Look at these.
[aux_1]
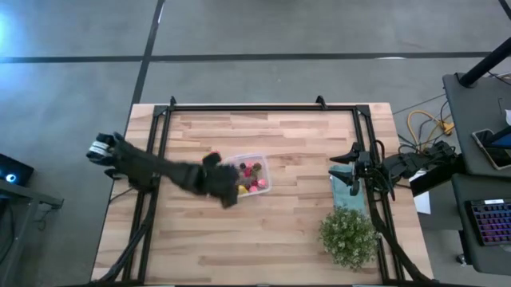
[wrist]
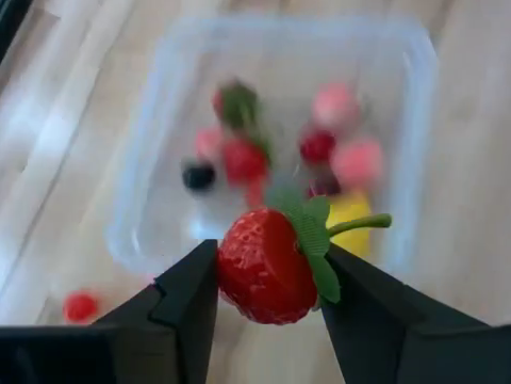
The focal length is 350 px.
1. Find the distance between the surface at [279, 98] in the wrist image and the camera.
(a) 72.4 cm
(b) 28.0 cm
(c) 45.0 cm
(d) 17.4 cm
b
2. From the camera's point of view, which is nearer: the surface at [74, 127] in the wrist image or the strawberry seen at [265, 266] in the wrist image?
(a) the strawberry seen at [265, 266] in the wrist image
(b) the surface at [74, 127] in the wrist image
a
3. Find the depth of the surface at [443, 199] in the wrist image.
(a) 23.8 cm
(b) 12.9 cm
a
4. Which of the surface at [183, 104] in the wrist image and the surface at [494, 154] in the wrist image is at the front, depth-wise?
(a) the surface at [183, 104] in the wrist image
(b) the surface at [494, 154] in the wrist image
b
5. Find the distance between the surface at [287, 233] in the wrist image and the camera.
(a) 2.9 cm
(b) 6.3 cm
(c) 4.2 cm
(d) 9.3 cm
d
